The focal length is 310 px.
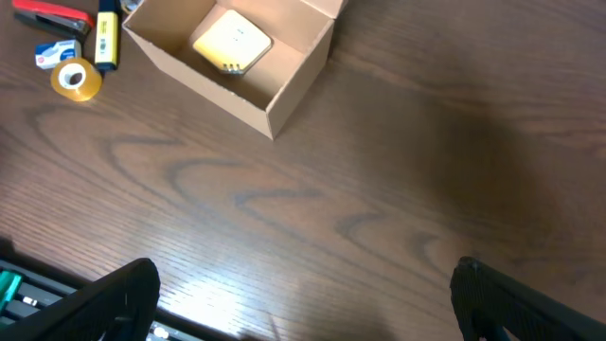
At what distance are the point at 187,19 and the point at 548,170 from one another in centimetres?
53.1

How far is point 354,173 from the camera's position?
1.334 feet

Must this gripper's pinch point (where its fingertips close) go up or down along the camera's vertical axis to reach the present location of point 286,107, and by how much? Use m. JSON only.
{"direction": "up", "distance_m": 0.110}

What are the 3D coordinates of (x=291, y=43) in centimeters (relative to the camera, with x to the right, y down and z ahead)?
(-1.3, -17.9, 43.5)

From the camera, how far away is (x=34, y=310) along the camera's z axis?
0.354 m

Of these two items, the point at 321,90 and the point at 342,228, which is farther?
the point at 321,90

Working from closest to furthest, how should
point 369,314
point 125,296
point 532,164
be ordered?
point 125,296, point 369,314, point 532,164

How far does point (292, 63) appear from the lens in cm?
43.3

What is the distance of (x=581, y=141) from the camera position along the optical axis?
0.422m

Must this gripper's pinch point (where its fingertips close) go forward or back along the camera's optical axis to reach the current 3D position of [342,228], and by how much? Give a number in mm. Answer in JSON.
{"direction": "forward", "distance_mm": 298}

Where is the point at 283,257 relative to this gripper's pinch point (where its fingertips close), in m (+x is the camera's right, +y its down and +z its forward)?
(-0.021, 0.076, 0.290)

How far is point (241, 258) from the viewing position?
1.259 ft

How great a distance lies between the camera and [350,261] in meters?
0.386

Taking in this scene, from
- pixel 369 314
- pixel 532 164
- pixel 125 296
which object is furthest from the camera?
pixel 532 164

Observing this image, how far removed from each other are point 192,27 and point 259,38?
9.9cm

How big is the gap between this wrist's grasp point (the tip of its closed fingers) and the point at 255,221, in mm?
305

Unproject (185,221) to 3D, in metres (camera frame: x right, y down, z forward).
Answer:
(-0.147, 0.067, 0.390)

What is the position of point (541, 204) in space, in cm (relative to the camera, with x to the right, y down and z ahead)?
(32.0, 4.7, 40.4)

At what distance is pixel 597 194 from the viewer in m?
0.409

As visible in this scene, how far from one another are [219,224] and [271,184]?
0.084m

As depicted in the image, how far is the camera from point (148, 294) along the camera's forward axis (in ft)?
0.299

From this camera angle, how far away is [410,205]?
40.1cm

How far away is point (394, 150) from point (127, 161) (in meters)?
0.355

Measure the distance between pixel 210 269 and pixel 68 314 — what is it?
0.338m

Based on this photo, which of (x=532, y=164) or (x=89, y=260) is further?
(x=532, y=164)

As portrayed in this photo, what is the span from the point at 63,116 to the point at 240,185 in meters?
0.259
